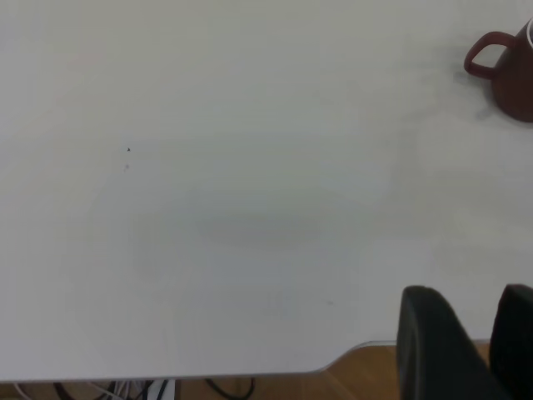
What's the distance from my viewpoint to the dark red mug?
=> About 21.2 in.
